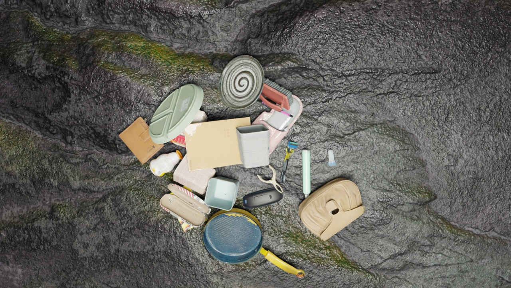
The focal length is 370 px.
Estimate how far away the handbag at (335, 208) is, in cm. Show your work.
Opposite edges: (305, 226), (358, 188)
True size ≈ 20.5 cm
Size in pixels = √((358 - 305)² + (226 - 188)²) = 65 px
Distance from the camera = focal length · true size / size in pixels = 370 · 20.5 / 65 = 116.7 cm
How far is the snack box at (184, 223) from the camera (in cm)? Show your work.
Opposite edges: (184, 185), (184, 231)
True size ≈ 15.6 cm
Size in pixels = 231 - 185 = 46 px
Distance from the camera = focal length · true size / size in pixels = 370 · 15.6 / 46 = 125.5 cm
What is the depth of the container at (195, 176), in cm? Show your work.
Opposite edges: (175, 168), (207, 185)
True size ≈ 11.8 cm
Size in pixels = √((207 - 175)² + (185 - 168)²) = 36 px
Distance from the camera = focal length · true size / size in pixels = 370 · 11.8 / 36 = 121.3 cm
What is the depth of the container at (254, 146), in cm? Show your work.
Opposite edges: (252, 125), (252, 167)
True size ≈ 13.3 cm
Size in pixels = 167 - 125 = 42 px
Distance from the camera = focal length · true size / size in pixels = 370 · 13.3 / 42 = 117.2 cm
